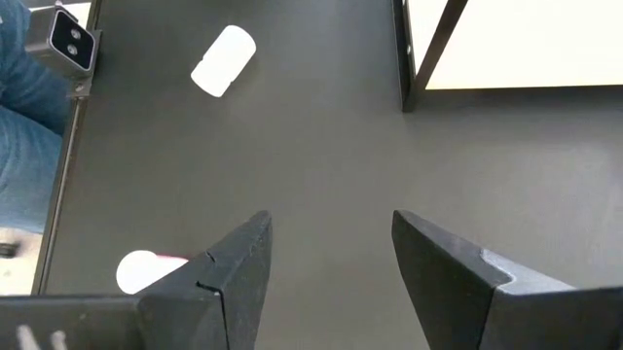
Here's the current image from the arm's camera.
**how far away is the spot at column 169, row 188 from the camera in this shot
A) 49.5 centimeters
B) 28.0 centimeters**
B

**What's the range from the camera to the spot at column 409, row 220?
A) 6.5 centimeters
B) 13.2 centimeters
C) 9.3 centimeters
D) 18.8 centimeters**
C

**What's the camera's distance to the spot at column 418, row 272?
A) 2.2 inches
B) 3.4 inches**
B

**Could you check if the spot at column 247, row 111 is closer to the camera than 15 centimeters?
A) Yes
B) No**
B

